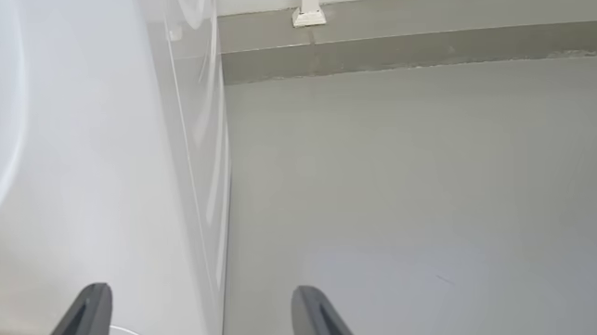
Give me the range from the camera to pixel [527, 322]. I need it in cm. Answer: approx. 54.3 cm
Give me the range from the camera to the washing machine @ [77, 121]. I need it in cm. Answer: approx. 25.3 cm
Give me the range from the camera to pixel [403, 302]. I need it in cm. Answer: approx. 56.0 cm
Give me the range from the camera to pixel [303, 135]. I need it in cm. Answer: approx. 84.4 cm
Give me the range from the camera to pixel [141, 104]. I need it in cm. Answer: approx. 25.2 cm
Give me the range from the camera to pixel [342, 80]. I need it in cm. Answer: approx. 100.3 cm
